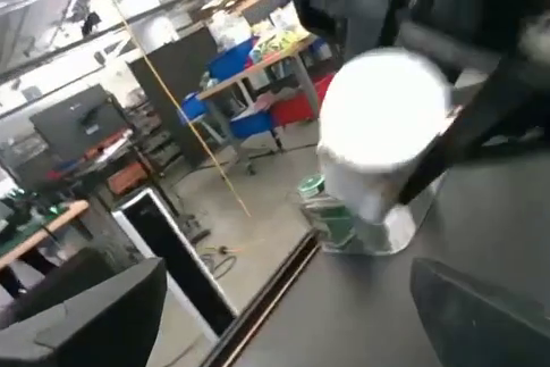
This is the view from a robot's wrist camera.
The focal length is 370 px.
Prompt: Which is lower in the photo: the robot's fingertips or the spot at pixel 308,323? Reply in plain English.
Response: The spot at pixel 308,323 is lower in the photo.

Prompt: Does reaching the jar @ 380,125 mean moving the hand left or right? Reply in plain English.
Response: Measured against the claw, the jar @ 380,125 lies right.

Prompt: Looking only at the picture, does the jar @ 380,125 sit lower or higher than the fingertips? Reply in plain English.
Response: The jar @ 380,125 is higher in the picture.

